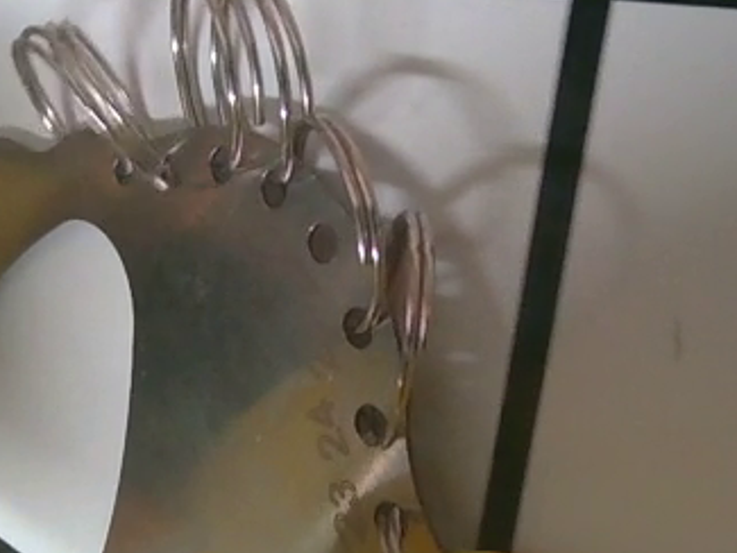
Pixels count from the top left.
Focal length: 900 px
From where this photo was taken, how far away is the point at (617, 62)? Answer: Roughly 0.08 m.
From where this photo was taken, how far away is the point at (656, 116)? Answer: Roughly 0.08 m.
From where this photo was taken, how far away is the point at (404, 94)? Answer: Roughly 0.09 m.
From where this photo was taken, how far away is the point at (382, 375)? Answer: Roughly 0.10 m.
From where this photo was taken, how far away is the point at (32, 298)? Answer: Roughly 0.14 m.
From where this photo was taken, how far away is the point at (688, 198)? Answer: Roughly 0.08 m.
